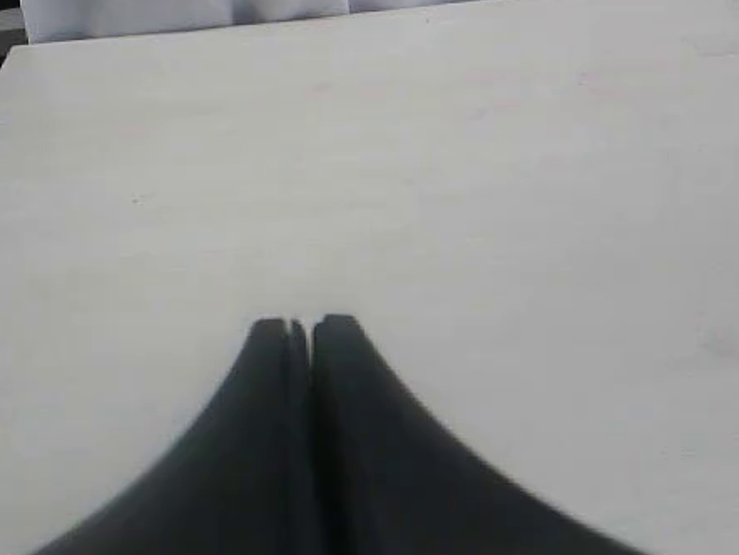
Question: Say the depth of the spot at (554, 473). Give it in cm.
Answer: 32.4 centimetres

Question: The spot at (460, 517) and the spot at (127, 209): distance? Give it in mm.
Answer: 418 millimetres

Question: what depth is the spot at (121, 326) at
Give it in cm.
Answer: 38.7 centimetres

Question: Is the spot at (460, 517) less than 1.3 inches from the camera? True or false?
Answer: false

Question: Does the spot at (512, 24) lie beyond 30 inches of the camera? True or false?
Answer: false

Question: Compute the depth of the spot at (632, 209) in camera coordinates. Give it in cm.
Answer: 44.1 centimetres

